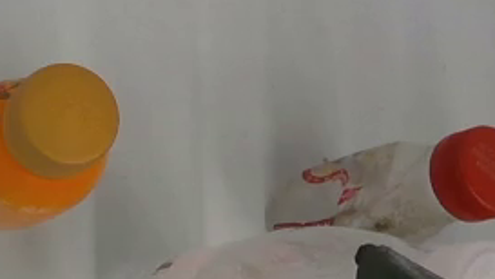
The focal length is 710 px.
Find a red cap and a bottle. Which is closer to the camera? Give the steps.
Red cap: at (481, 176), depth ≈ 29.7 cm
Bottle: at (26, 149), depth ≈ 25.6 cm
Compare the depths: 25.6 < 29.7
Closer: bottle
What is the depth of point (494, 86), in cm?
52.2
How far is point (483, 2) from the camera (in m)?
0.53
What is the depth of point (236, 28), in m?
0.44
